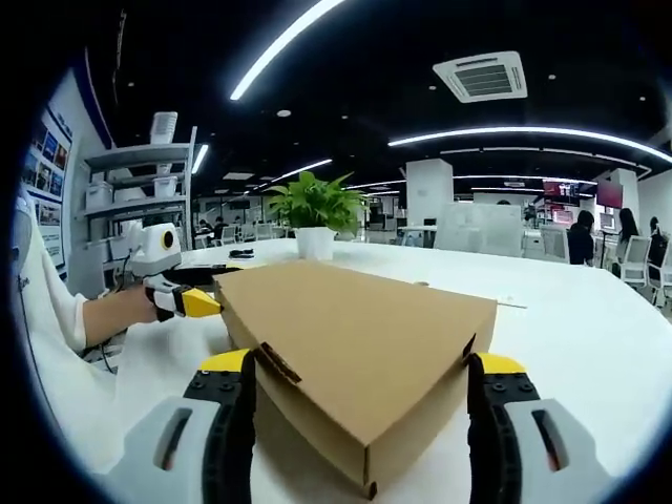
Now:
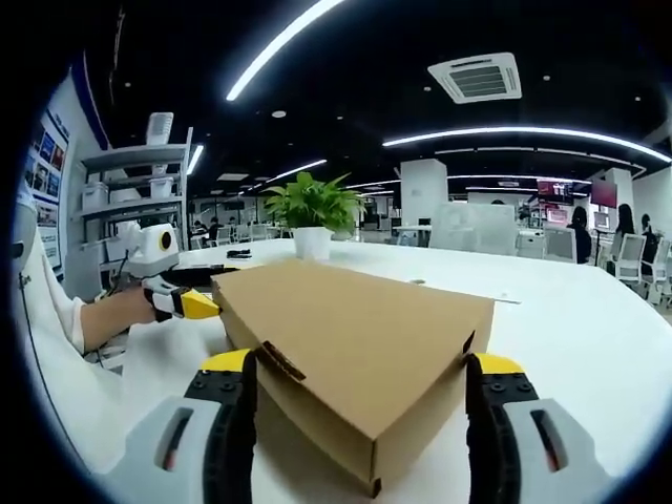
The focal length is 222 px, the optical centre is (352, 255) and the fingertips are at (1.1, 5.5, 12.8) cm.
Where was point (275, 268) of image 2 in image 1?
[277, 268]
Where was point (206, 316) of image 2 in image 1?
[207, 314]
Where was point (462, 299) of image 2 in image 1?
[465, 301]
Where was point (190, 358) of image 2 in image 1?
[191, 357]
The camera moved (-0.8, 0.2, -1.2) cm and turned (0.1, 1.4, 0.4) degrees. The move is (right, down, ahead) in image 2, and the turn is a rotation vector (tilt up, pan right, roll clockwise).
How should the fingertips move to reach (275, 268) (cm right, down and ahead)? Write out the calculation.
Match in image 1: (277, 268)
Lens distortion: small
Corrected for the turn = (277, 268) rotated by (-0.1, -1.4, -0.4) degrees = (271, 269)
Disparity in x = 271 - 275 = -4 px, too small to triangulate
Estimated depth ≈ 28.4 cm
Right of the camera ≈ -10.4 cm
Down from the camera ≈ 1.7 cm
Offset = (right, down, depth) - fingertips = (-10.4, 1.7, 28.4) - (1.1, 5.5, 12.8) = (-11.5, -3.8, 15.6) cm
Between the fingers? no
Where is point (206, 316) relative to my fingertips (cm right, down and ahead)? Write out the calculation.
Match in image 1: (207, 314)
Lens distortion: too large to triangulate
Estimated depth ≈ 19.6 cm
Right of the camera ≈ -16.0 cm
Down from the camera ≈ 6.7 cm
Offset = (right, down, depth) - fingertips = (-16.0, 6.7, 19.6) - (1.1, 5.5, 12.8) = (-17.1, 1.2, 6.8) cm
Between the fingers? no
